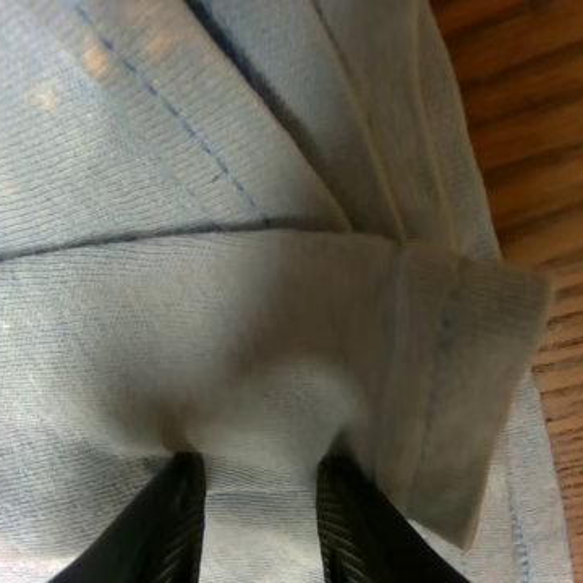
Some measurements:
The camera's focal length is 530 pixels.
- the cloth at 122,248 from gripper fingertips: 5.0 cm.
